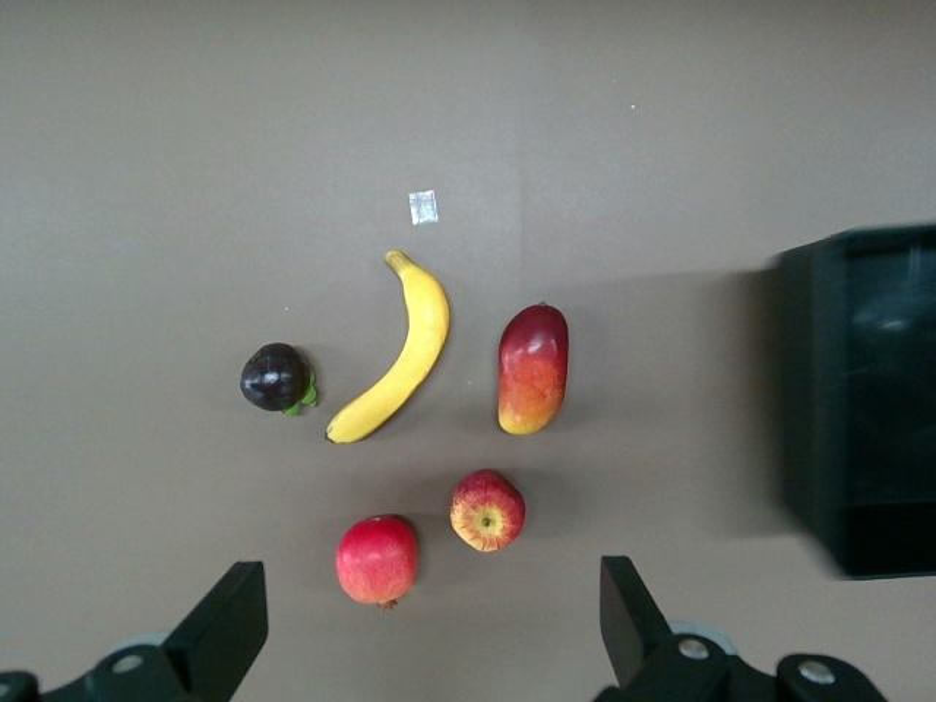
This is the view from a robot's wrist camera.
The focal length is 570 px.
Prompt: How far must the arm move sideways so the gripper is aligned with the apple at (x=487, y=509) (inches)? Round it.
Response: 1 to the right

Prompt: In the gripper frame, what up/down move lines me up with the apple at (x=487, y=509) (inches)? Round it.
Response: 4 down

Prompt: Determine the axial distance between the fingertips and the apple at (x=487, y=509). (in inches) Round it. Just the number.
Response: 13

